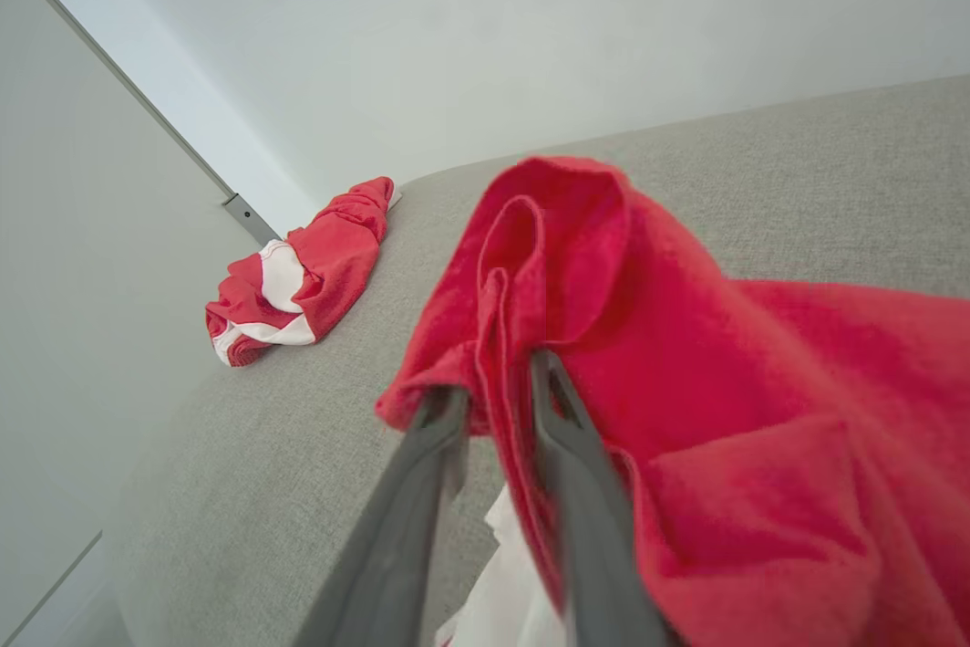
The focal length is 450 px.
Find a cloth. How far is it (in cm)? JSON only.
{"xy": [300, 306], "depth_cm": 31.5}
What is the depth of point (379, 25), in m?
0.582
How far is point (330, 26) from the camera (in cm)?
62.4
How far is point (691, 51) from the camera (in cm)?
42.8
